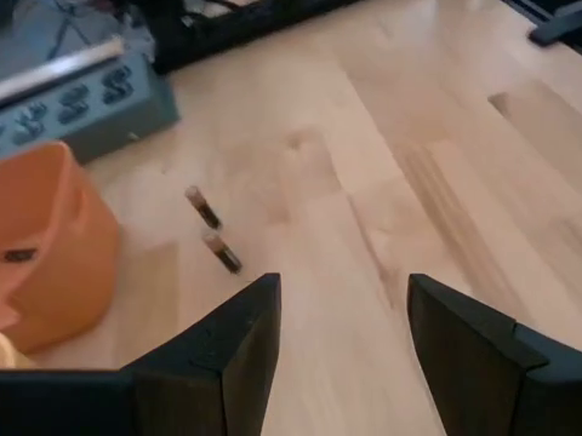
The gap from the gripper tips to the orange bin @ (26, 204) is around 34.1 centimetres.
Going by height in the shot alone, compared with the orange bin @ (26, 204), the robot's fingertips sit lower.
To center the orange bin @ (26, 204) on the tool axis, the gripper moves 25.8 centimetres left and 4.3 centimetres down.
